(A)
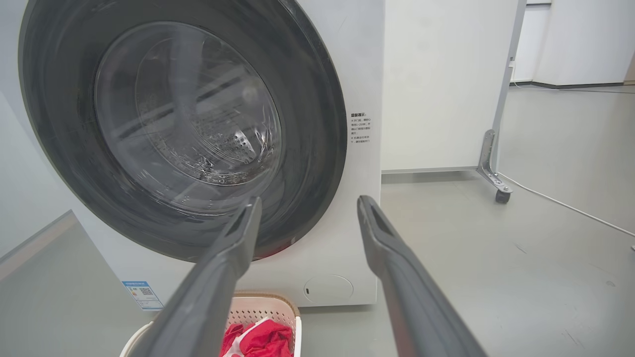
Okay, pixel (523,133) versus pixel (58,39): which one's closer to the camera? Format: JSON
{"estimate": "pixel (58,39)"}
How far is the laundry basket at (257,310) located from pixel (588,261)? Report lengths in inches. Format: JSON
{"estimate_in": 34.9}
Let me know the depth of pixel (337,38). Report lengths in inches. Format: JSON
{"estimate_in": 12.6}
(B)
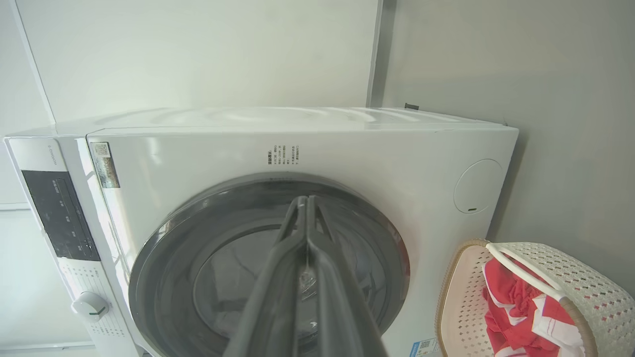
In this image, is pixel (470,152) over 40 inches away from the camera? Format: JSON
{"estimate": false}
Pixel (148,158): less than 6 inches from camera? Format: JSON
{"estimate": false}
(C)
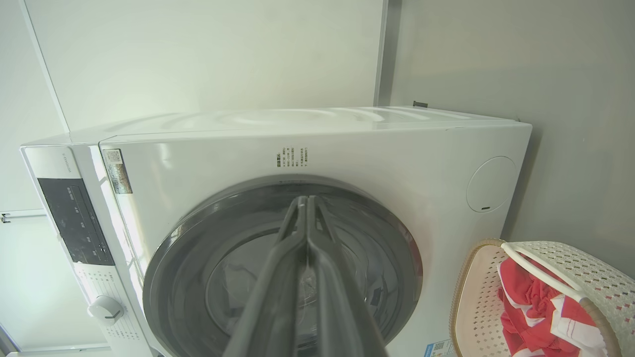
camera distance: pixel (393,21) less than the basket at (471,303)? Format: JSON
{"estimate": false}
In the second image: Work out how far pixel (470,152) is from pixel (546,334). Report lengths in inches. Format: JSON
{"estimate_in": 11.9}
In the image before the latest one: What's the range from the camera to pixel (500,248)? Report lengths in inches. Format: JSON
{"estimate_in": 14.9}
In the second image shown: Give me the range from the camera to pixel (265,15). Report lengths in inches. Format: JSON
{"estimate_in": 30.9}
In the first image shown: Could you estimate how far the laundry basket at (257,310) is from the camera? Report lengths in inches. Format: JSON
{"estimate_in": 20.0}
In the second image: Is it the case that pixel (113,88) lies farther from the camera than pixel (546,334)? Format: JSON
{"estimate": true}
